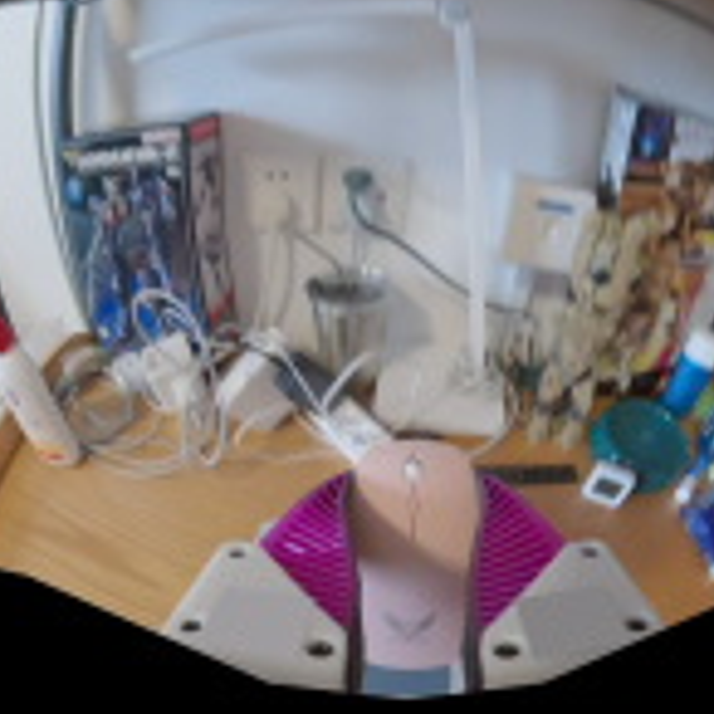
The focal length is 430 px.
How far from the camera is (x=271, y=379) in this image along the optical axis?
0.439 metres

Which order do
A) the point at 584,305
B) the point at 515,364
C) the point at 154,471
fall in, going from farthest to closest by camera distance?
1. the point at 515,364
2. the point at 154,471
3. the point at 584,305

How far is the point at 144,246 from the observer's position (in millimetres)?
452

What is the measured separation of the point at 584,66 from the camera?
1.086ft

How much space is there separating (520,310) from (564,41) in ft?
1.105

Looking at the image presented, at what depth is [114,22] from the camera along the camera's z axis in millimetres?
347

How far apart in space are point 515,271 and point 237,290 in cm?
36.8

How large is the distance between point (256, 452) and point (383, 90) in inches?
16.49

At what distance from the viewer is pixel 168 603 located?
30.9 cm

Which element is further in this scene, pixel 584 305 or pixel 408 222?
pixel 408 222

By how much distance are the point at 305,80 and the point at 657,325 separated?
1.668ft

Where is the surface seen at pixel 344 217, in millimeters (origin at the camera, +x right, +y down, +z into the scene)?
(-16, -162, 482)

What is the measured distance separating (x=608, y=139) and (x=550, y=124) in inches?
2.72

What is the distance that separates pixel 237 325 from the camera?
600 millimetres

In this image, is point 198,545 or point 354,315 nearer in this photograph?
point 198,545

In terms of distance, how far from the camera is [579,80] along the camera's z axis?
34.3 centimetres

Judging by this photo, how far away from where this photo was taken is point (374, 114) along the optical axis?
1.348 ft

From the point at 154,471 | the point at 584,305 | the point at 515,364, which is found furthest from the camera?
the point at 515,364

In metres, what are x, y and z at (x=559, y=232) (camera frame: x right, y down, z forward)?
(0.214, -0.130, 0.404)

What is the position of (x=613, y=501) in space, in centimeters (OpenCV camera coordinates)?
(26.6, 16.3, 37.9)

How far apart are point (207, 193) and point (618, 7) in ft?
1.702

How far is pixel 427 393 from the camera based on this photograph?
1.646 feet

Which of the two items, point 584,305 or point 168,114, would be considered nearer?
point 584,305
